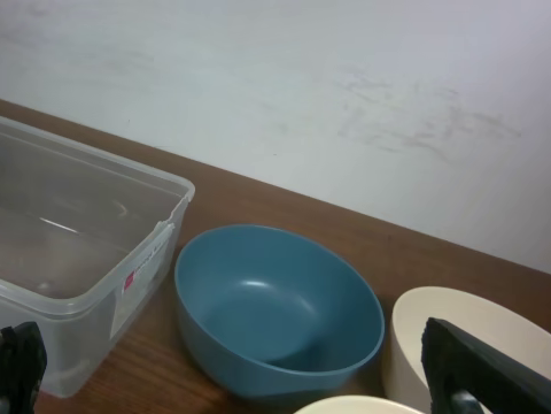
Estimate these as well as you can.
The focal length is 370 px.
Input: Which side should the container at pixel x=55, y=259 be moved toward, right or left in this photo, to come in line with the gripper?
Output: Right.
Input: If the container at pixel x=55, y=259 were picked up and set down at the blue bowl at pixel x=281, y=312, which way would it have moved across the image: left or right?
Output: Right.
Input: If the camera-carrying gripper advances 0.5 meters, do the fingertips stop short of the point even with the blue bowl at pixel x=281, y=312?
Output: No.
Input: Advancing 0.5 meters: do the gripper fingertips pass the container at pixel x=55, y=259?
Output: Yes.
